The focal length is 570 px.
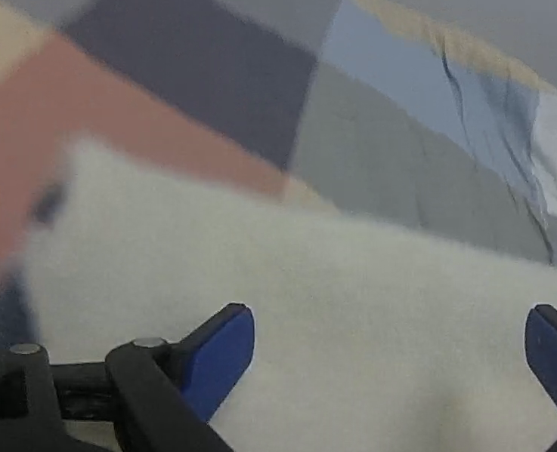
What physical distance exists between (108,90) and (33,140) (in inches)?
2.95

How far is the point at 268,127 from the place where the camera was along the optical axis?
39.3 centimetres

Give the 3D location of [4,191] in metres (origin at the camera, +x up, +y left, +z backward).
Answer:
(0.014, 0.131, -0.246)

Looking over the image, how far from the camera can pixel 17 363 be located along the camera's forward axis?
9.5 cm

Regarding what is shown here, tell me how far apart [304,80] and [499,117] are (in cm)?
24.1

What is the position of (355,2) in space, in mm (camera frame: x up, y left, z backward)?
(254, -82, -604)

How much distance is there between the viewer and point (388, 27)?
600 mm

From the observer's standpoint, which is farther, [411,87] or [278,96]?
[411,87]

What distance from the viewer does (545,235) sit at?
471mm

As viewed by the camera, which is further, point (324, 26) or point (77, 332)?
point (324, 26)

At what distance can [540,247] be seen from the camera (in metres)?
0.45

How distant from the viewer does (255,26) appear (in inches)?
18.68

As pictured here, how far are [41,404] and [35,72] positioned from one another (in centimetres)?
28.2

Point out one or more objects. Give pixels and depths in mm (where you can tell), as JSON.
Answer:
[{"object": "bed", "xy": [211, 65], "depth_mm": 408}, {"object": "fleece", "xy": [363, 284]}]

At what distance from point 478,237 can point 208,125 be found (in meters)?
0.22

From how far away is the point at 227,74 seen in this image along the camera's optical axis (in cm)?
40.9

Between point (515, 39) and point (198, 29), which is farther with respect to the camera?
point (515, 39)

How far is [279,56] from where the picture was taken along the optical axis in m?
0.46
